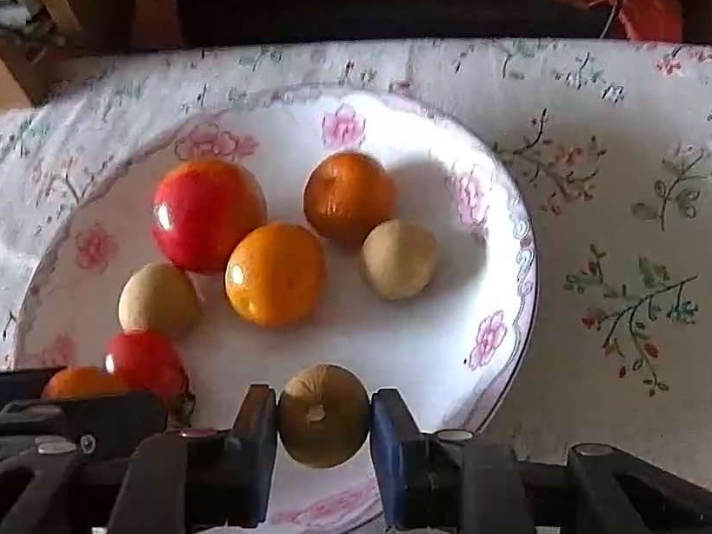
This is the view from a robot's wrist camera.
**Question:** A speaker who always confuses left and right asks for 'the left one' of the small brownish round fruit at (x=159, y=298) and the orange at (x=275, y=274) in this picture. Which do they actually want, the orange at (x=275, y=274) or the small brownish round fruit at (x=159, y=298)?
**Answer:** The orange

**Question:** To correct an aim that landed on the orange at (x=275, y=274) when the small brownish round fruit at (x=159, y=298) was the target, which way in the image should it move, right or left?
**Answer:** Left

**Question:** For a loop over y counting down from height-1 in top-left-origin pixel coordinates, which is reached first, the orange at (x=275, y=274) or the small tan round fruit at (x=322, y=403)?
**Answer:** The small tan round fruit

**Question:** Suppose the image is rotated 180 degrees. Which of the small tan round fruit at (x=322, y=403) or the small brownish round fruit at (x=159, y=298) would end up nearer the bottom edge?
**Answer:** The small brownish round fruit

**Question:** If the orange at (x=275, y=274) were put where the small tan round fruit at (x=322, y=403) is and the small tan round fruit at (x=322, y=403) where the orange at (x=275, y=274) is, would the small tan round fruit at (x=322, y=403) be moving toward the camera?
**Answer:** No

